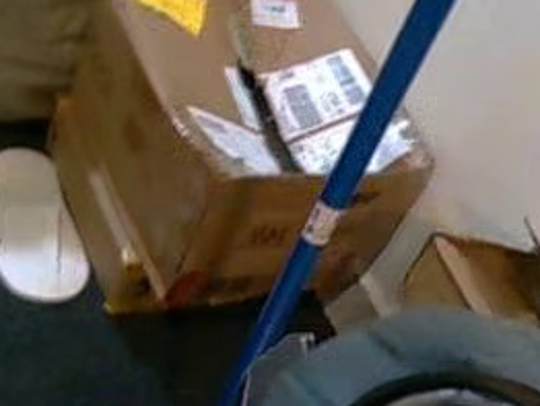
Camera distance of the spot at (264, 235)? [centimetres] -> 92.8 cm
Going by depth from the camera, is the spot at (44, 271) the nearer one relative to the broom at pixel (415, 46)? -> no
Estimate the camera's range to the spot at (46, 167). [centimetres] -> 117.2 cm
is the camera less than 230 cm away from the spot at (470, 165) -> yes
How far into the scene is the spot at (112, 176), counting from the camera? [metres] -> 1.021 m
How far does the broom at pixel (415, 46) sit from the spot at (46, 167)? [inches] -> 32.0 in
